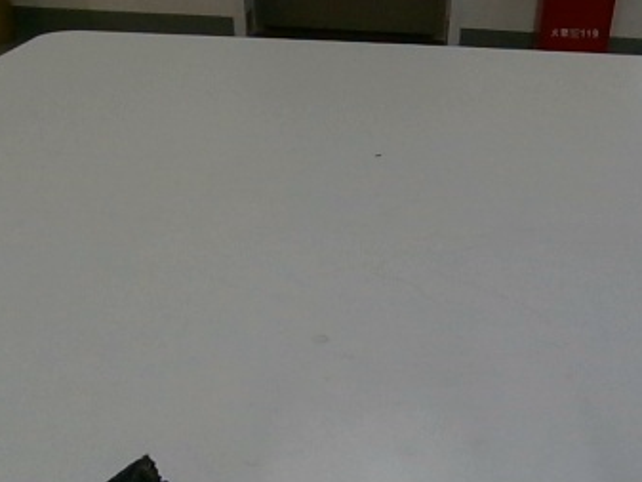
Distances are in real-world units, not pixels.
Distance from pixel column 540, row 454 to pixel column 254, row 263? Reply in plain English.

The Euclidean distance from pixel column 254, row 263 to pixel column 540, row 454 measures 14.8 cm.

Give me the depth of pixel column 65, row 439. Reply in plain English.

The camera sees pixel column 65, row 439 at a depth of 22.3 cm.

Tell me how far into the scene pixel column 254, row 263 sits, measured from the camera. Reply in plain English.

The range from the camera to pixel column 254, row 263 is 31.7 cm.

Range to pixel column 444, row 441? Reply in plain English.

The camera is separated from pixel column 444, row 441 by 21.8 cm.

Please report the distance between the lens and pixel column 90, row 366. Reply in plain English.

As far as I can tell, pixel column 90, row 366 is 25.5 cm from the camera.

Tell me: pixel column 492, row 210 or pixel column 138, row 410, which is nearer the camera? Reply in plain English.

Of pixel column 492, row 210 and pixel column 138, row 410, the camera is closer to pixel column 138, row 410.

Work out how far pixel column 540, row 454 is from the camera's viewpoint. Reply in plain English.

From where the picture was taken, pixel column 540, row 454 is about 21.2 cm away.

